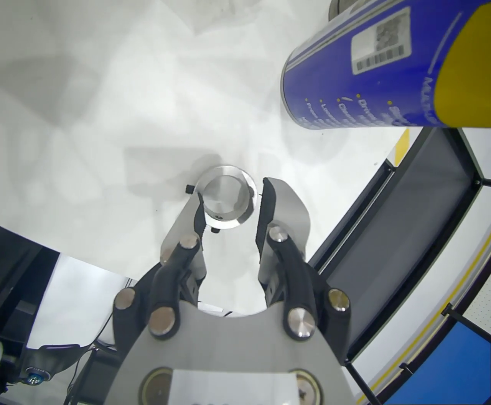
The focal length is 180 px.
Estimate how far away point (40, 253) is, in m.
0.359
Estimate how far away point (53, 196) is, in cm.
12.6
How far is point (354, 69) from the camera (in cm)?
7.4
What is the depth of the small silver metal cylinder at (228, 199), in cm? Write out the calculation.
True size ≈ 5.0 cm
Edge pixels: (215, 166), (239, 225)
Apparent size = sqrt((239 - 215)^2 + (225 - 166)^2) = 64 px
Depth = focal length * true size / apparent size = 180 * 5.0 / 64 = 14.1 cm
